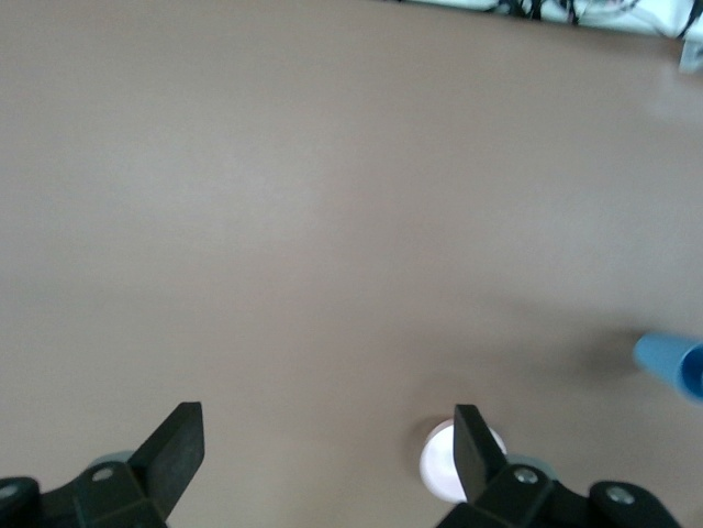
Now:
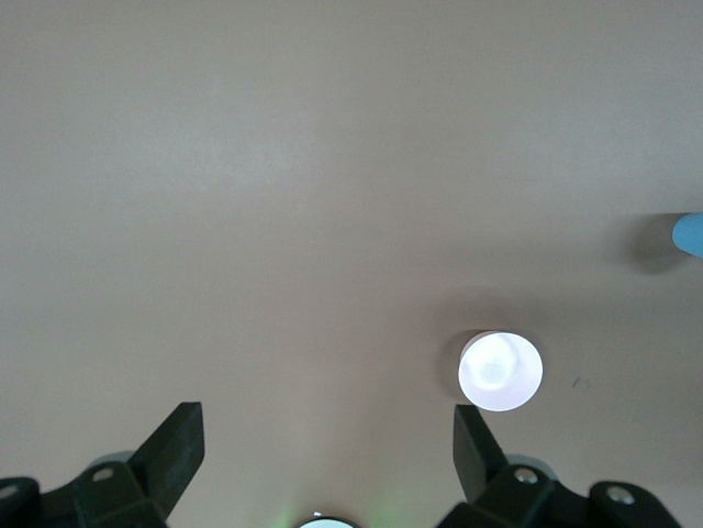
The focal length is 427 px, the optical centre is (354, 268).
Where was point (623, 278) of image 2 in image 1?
[586, 384]
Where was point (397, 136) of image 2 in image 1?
[391, 227]
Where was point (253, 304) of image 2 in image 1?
[234, 364]
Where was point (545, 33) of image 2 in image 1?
[534, 155]
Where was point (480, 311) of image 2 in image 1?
[450, 399]
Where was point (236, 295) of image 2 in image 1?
[220, 353]
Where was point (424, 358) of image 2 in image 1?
[392, 437]
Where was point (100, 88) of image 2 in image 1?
[124, 146]
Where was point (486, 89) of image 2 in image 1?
[476, 196]
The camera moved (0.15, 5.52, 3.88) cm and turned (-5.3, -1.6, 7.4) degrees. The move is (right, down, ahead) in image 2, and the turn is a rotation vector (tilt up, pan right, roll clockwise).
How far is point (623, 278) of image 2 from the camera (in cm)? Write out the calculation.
Match in image 1: (586, 384)
Lens distortion: small
With the camera's turn undone = (586, 384) rotated by (5.3, 1.6, -7.4) degrees = (608, 313)
Disparity in y = 313 - 278 = 35 px
Pixels from centre = 313 - 268 = 45 px
Depth = (focal length * move down - pixels from centre * move ahead) / disparity = (427 * 5.52 - 45 * 3.88) / 35 = (2357.04 - 174.6) / 35 = 2182.44 / 35 = 62.4 cm
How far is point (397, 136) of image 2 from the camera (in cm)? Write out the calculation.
Match in image 1: (391, 227)
Lens distortion: small
With the camera's turn undone = (391, 227) rotated by (5.3, 1.6, -7.4) degrees = (395, 181)
Disparity in y = 181 - 136 = 45 px
Pixels from centre = 181 - 268 = -87 px
Depth = (focal length * move down - pixels from centre * move ahead) / disparity = (427 * 5.52 - (-87) * 3.88) / 45 = (2357.04 - (-337.56)) / 45 = 2694.6 / 45 = 59.9 cm
